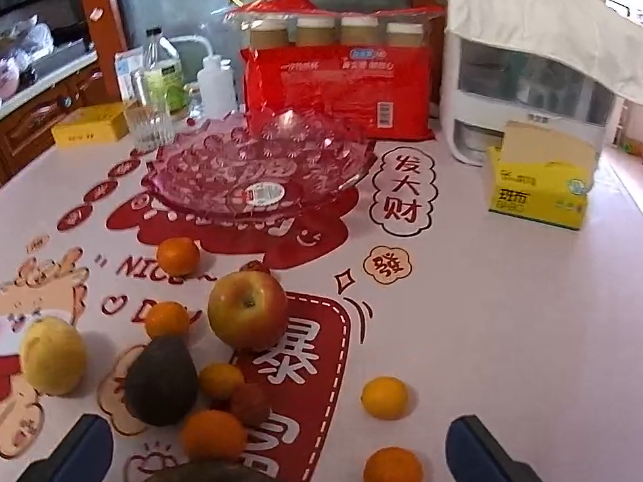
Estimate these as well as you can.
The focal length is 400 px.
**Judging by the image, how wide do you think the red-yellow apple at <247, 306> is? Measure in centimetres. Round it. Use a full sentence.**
In reality, the red-yellow apple at <247, 306> is 7 centimetres wide.

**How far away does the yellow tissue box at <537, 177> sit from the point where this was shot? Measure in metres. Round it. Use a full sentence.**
Measured from the camera, the yellow tissue box at <537, 177> is 0.39 metres away.

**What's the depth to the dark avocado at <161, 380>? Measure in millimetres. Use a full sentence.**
The depth of the dark avocado at <161, 380> is 276 millimetres.

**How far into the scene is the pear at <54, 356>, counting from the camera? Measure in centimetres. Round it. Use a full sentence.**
The z-distance from the camera to the pear at <54, 356> is 30 centimetres.

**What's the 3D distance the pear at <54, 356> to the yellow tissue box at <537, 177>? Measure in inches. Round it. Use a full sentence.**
From the pear at <54, 356> to the yellow tissue box at <537, 177> it is 21 inches.

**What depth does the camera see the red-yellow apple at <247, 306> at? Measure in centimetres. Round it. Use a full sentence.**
Measured from the camera, the red-yellow apple at <247, 306> is 32 centimetres away.

